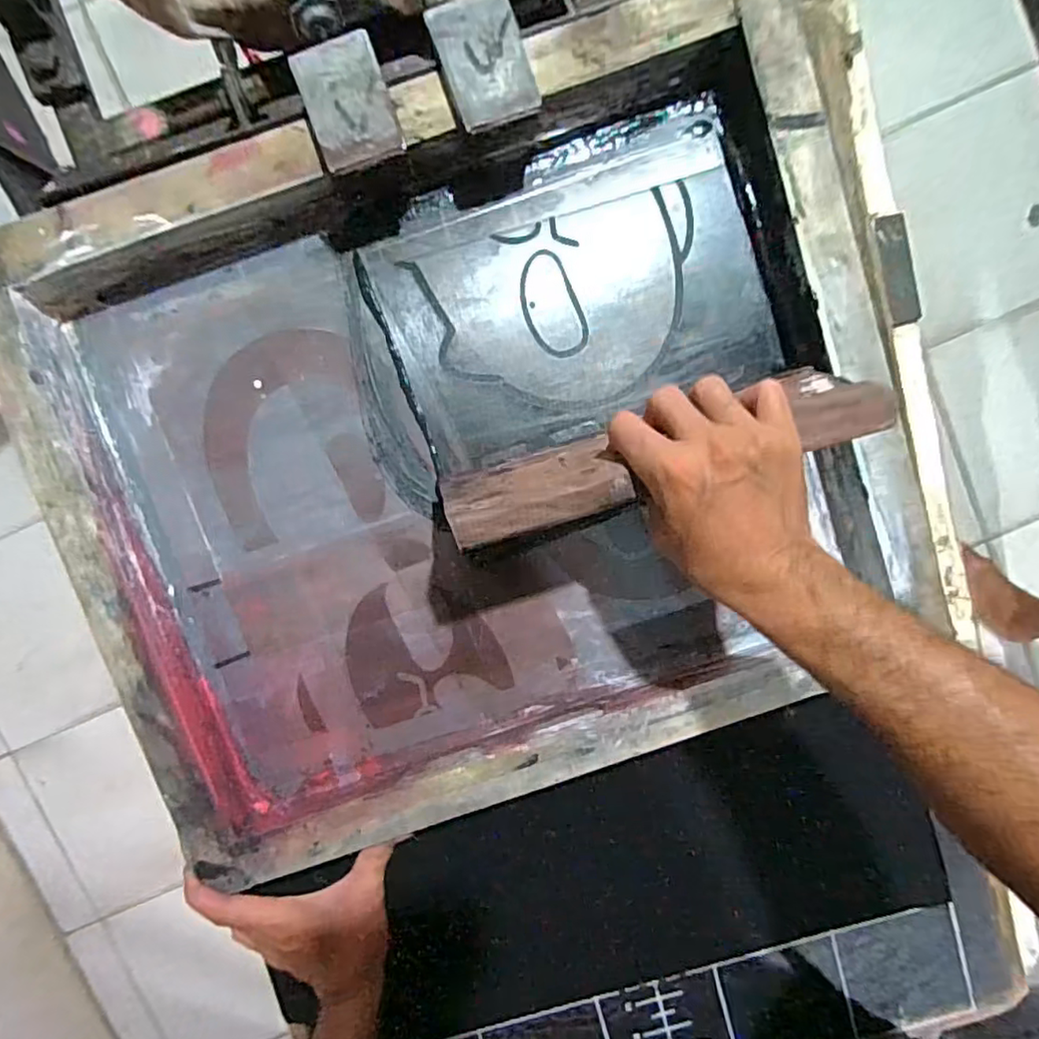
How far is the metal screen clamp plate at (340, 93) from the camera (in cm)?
37.4
